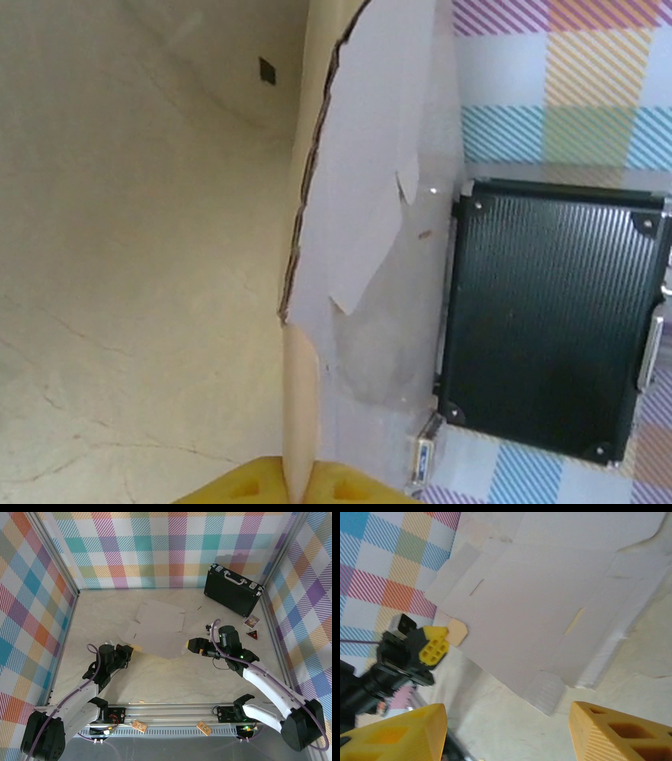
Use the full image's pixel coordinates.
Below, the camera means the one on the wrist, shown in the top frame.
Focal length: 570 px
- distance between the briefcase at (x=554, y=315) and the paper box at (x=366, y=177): 31.8 cm
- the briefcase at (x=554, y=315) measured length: 29.5 cm
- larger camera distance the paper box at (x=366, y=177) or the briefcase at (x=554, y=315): the briefcase
